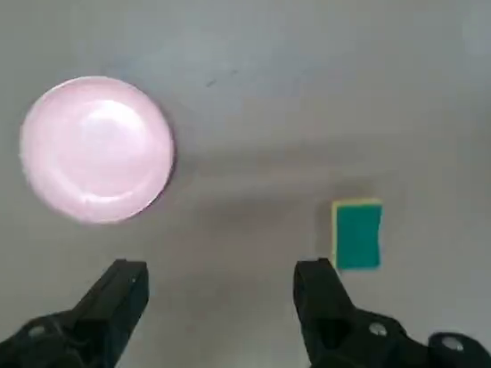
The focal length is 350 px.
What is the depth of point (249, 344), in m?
0.542
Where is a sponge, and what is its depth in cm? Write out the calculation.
Position in the image: (357, 235)
Edge pixels: (354, 269), (357, 198)
Apparent size = √((357 - 354)² + (269 - 198)²) = 71 px
Actual size ≈ 10.4 cm
Distance from the camera = focal length · actual size / apparent size = 350 · 10.4 / 71 = 51.3 cm
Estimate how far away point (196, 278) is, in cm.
52.2
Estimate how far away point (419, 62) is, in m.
0.492
